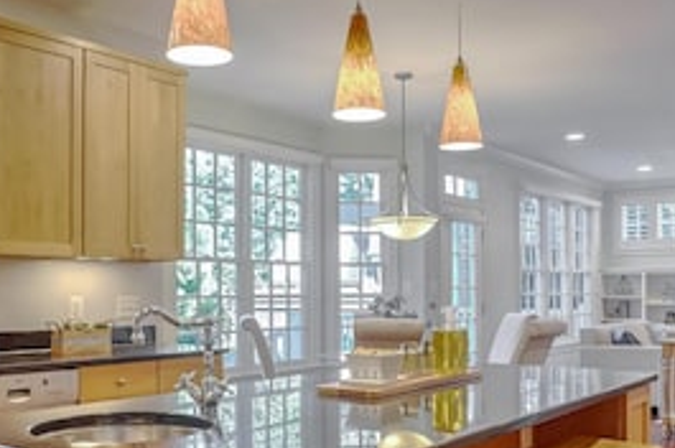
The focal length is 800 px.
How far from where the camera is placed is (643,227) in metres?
11.0

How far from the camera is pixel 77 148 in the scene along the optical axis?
3891 mm

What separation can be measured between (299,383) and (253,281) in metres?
3.35

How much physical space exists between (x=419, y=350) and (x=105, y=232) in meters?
2.00

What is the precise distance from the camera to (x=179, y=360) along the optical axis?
401cm

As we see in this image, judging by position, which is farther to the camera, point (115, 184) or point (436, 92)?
point (436, 92)

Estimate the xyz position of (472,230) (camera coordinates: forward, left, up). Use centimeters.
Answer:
(779, -128, -8)

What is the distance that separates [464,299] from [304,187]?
210cm

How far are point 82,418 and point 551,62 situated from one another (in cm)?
415

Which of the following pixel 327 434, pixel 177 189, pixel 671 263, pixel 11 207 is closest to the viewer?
pixel 327 434

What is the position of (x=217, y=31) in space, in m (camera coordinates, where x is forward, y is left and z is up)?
(1.88, 0.28, 0.44)

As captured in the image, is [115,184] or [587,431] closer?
[587,431]

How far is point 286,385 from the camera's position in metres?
2.45

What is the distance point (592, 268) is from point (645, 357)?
4.08 metres

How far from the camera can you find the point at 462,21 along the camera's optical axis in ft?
14.3

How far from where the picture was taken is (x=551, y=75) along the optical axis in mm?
5498

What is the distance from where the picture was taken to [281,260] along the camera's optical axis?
6.13m

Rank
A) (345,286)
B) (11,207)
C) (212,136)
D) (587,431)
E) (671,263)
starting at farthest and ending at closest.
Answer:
(671,263) > (345,286) > (212,136) > (11,207) > (587,431)

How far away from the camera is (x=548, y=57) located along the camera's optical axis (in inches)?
200

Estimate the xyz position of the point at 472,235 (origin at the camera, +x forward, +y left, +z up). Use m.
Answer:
(7.79, -1.29, -0.13)

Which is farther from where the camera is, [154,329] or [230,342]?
[230,342]

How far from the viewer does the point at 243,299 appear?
571cm

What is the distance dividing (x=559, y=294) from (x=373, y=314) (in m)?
4.84
